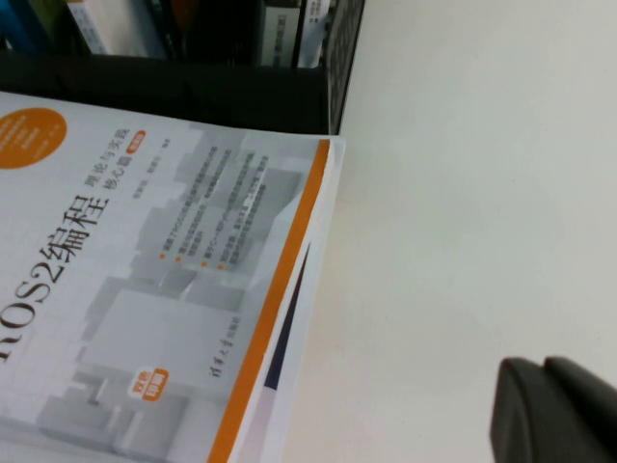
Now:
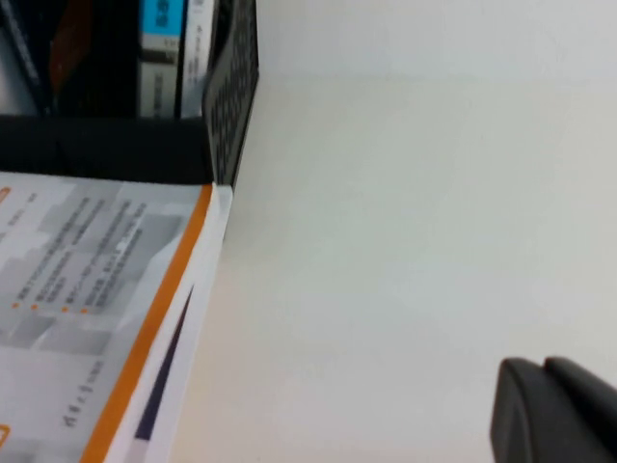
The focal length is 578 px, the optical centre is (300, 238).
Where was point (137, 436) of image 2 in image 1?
[266, 384]
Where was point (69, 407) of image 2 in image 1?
[214, 359]
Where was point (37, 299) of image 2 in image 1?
[180, 251]
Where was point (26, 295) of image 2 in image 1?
[170, 247]
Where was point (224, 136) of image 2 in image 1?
[338, 72]
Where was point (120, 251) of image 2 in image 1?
[247, 207]
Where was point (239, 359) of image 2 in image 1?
[346, 303]
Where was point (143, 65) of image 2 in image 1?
[267, 7]
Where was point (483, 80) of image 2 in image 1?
out of view
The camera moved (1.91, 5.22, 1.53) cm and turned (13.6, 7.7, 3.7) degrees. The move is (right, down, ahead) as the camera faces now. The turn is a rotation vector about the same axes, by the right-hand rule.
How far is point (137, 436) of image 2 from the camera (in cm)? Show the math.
In image 1: (266, 384)
Lens distortion: small
Corrected for the turn = (266, 384) rotated by (-13.6, -7.7, -3.7) degrees = (195, 552)
Shift in y = 552 - 436 = 116 px
Pixels from centre = 552 - 238 = 314 px
Depth = (focal length · move down - pixels from centre · move ahead) / shift = (578 · 5.22 - 314 · 1.53) / 116 = (3017.16 - 480.42) / 116 = 2536.74 / 116 = 21.9 cm
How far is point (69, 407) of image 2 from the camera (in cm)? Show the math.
In image 1: (214, 359)
Lens distortion: small
Corrected for the turn = (214, 359) rotated by (-13.6, -7.7, -3.7) degrees = (135, 528)
Shift in y = 528 - 407 = 121 px
Pixels from centre = 528 - 238 = 290 px
Depth = (focal length · move down - pixels from centre · move ahead) / shift = (578 · 5.22 - 290 · 1.53) / 121 = (3017.16 - 443.7) / 121 = 2573.46 / 121 = 21.3 cm
